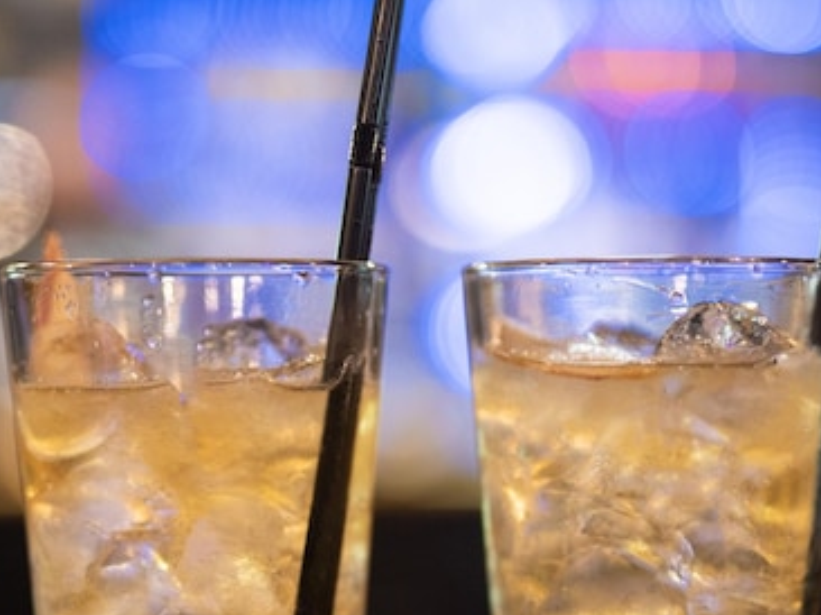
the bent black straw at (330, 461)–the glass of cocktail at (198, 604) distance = 0.040 m
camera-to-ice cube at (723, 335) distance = 0.643 m
